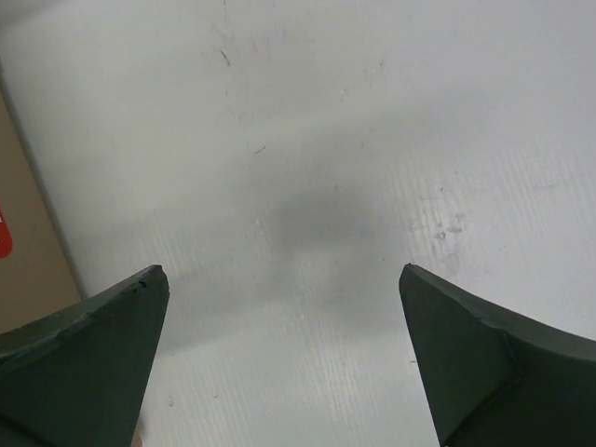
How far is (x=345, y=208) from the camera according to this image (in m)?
0.267

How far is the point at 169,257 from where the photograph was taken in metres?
0.285

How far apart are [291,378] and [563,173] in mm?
219

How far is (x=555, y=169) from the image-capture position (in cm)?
25.0

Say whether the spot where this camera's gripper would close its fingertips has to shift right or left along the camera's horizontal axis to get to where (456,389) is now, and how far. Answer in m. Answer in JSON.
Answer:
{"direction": "right", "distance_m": 0.046}

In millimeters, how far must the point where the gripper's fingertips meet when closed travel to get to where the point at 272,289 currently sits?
130

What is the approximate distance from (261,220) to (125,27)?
0.170 meters

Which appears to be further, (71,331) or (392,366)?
(392,366)

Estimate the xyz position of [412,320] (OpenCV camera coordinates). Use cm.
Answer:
(3.9, 3.4, 14.0)

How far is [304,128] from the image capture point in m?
0.269

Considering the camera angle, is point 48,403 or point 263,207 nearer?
point 48,403

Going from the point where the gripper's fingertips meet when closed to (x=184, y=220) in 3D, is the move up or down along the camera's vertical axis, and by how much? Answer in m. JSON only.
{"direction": "up", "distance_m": 0.021}

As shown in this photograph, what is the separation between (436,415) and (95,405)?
9.4cm

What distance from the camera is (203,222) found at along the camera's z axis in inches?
11.03

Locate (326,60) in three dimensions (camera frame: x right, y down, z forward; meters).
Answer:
(0.018, -0.107, 0.266)

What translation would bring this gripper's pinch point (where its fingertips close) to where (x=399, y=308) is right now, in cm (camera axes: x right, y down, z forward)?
(7.2, 3.7, 11.6)

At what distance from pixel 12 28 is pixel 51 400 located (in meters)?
0.329

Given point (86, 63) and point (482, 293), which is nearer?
point (482, 293)

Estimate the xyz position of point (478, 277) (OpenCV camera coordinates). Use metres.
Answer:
(0.114, 0.035, 0.258)

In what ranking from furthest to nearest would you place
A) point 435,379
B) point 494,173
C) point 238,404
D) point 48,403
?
1. point 238,404
2. point 494,173
3. point 435,379
4. point 48,403

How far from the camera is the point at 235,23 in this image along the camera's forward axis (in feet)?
0.896

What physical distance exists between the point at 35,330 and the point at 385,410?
238 millimetres

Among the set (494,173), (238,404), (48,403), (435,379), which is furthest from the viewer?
(238,404)

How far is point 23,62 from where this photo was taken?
0.965 ft

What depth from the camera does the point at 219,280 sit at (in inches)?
11.04

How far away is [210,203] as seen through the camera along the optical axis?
27.9cm

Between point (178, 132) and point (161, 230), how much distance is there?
70 millimetres
